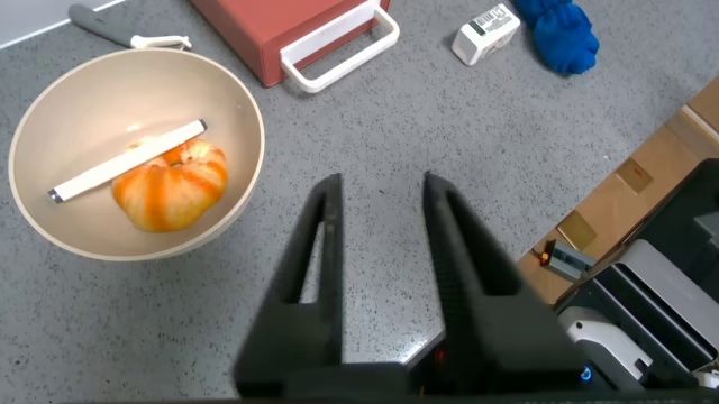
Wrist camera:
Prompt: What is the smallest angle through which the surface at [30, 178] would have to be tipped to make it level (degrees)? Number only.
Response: 73

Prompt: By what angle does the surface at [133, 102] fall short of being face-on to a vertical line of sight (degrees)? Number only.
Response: 67

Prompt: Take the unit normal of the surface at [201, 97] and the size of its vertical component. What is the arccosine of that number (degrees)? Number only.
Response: 69

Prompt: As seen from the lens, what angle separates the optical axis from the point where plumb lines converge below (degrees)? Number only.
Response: 21

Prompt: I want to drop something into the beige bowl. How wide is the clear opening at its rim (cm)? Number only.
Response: 19

